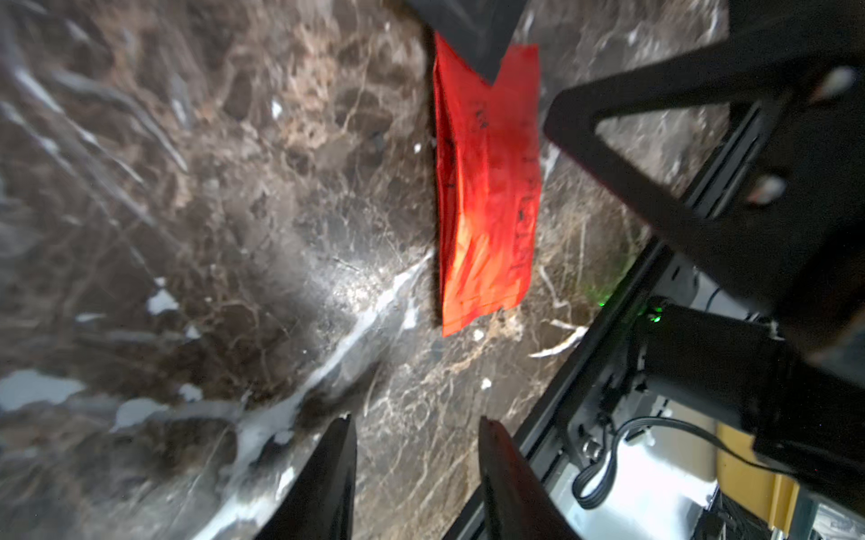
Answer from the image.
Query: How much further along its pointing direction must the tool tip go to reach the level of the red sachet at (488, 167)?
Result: Something like 5.5 centimetres.
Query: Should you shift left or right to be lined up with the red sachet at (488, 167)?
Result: Right!
